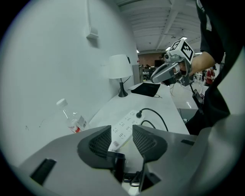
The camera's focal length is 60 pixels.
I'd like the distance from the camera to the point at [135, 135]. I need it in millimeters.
94 millimeters from the camera.
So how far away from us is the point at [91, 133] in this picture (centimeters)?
About 6.5 centimeters.
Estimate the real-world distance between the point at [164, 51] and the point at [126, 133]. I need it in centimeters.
Estimated: 689.6 centimeters.
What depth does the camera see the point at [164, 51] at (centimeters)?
379.0 centimeters from the camera.
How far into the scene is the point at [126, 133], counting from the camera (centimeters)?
Roughly 22.0 centimeters from the viewpoint.
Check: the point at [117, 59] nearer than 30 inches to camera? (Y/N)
Y
